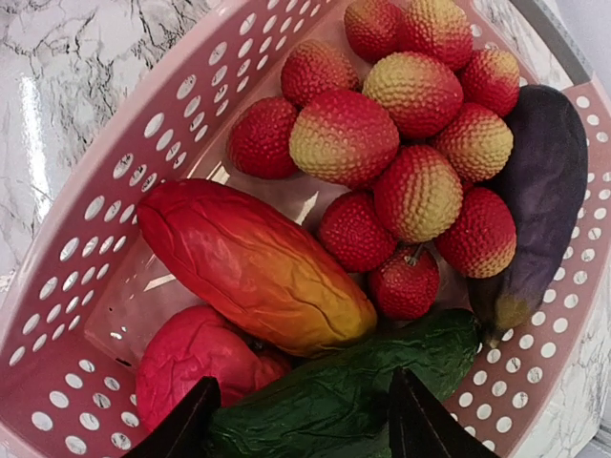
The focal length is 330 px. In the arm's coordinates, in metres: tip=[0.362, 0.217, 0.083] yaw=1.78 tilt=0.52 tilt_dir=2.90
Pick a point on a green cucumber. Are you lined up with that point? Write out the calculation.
Green cucumber: at (326, 410)
Spot straight below the gripper: (301, 392)
Error right in the picture ~ 0.003 m
Error up in the picture ~ 0.000 m
Picture right, in the arm's axes = (cos(yaw), sin(yaw)) = (cos(1.78), sin(1.78)) = (-0.208, 0.978)
Picture up, in the arm's axes = (-sin(yaw), cos(yaw)) = (-0.978, -0.208)
Move = error right * picture right + error up * picture up = 0.003 * (-0.208, 0.978) + 0.000 * (-0.978, -0.208) = (-0.001, 0.003) m
Target = tip + move = (0.362, 0.217) + (-0.001, 0.003) = (0.361, 0.220) m
Length of the move = sqrt((-0.001)**2 + 0.003**2) = 0.003 m
Lined up (within 0.02 m)? 0.003 < 0.02, so yes
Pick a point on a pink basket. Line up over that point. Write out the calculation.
Pink basket: at (92, 295)
Spot straight below the gripper: (301, 392)
Error right in the picture ~ -0.083 m
Error up in the picture ~ 0.023 m
Picture right, in the arm's axes = (cos(yaw), sin(yaw)) = (cos(1.78), sin(1.78)) = (-0.208, 0.978)
Picture up, in the arm's axes = (-sin(yaw), cos(yaw)) = (-0.978, -0.208)
Move = error right * picture right + error up * picture up = -0.083 * (-0.208, 0.978) + 0.023 * (-0.978, -0.208) = (-0.005, -0.086) m
Target = tip + move = (0.362, 0.217) + (-0.005, -0.086) = (0.357, 0.131) m
Length of the move = sqrt((-0.005)**2 + (-0.086)**2) = 0.086 m
Lined up already (within 0.02 m)? 0.086 >= 0.02, so no
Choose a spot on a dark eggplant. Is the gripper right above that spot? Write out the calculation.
Dark eggplant: at (541, 183)
Spot straight below the gripper: (301, 392)
Error right in the picture ~ 0.122 m
Error up in the picture ~ 0.071 m
Picture right, in the arm's axes = (cos(yaw), sin(yaw)) = (cos(1.78), sin(1.78)) = (-0.208, 0.978)
Picture up, in the arm's axes = (-sin(yaw), cos(yaw)) = (-0.978, -0.208)
Move = error right * picture right + error up * picture up = 0.122 * (-0.208, 0.978) + 0.071 * (-0.978, -0.208) = (-0.095, 0.105) m
Target = tip + move = (0.362, 0.217) + (-0.095, 0.105) = (0.267, 0.322) m
Length of the move = sqrt((-0.095)**2 + 0.105**2) = 0.142 m
Lined up (within 0.02 m)? 0.142 >= 0.02, so no
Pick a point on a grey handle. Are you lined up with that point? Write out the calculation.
Grey handle: at (544, 21)
Spot straight below the gripper: (301, 392)
Error right in the picture ~ 0.132 m
Error up in the picture ~ 0.158 m
Picture right, in the arm's axes = (cos(yaw), sin(yaw)) = (cos(1.78), sin(1.78)) = (-0.208, 0.978)
Picture up, in the arm's axes = (-sin(yaw), cos(yaw)) = (-0.978, -0.208)
Move = error right * picture right + error up * picture up = 0.132 * (-0.208, 0.978) + 0.158 * (-0.978, -0.208) = (-0.182, 0.096) m
Target = tip + move = (0.362, 0.217) + (-0.182, 0.096) = (0.180, 0.313) m
Length of the move = sqrt((-0.182)**2 + 0.096**2) = 0.206 m
Lined up (within 0.02 m)? 0.206 >= 0.02, so no
